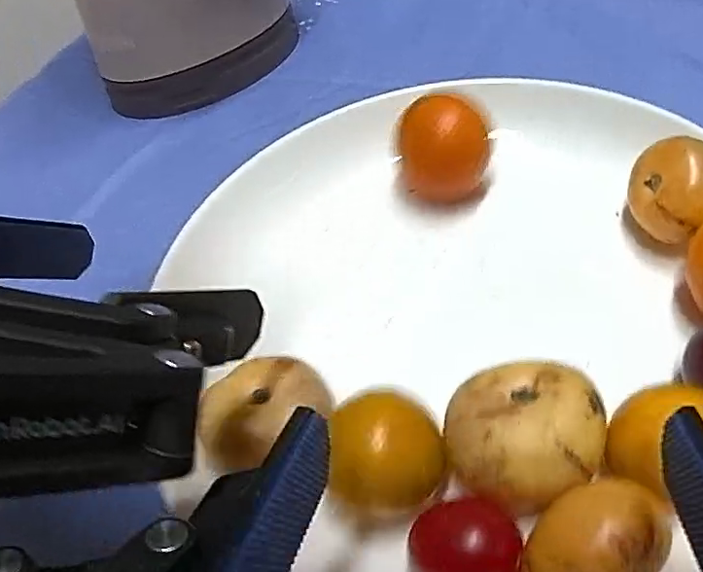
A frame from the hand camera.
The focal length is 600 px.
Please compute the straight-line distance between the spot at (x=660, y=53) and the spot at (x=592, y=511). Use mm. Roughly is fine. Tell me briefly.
Looks like 323mm.
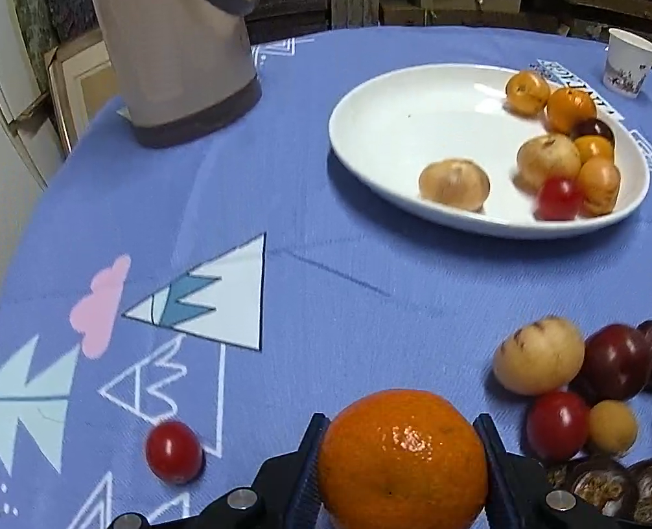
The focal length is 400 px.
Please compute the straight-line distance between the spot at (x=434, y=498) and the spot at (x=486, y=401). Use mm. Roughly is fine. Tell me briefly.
Looks like 117mm.
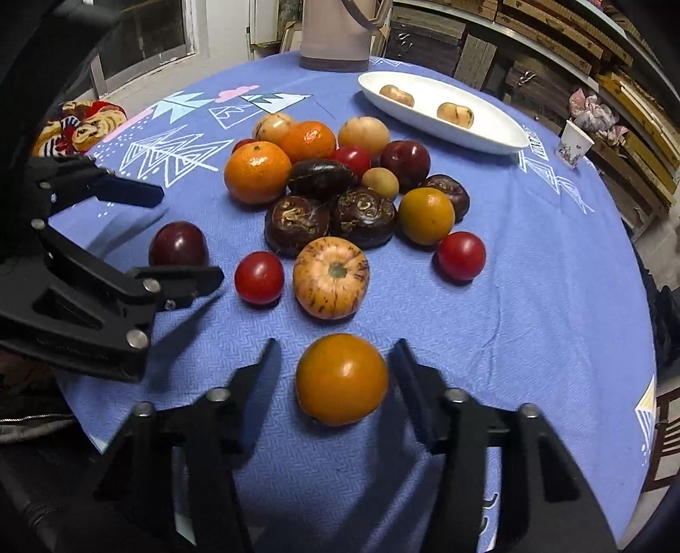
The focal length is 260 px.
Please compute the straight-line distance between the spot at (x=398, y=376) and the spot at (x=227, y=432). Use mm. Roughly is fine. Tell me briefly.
Looks like 78mm.
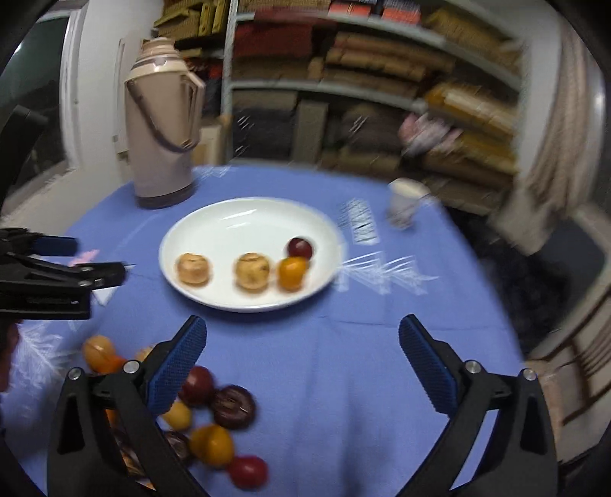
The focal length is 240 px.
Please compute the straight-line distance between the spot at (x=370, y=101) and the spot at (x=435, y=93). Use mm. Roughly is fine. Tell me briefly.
Looks like 407mm.
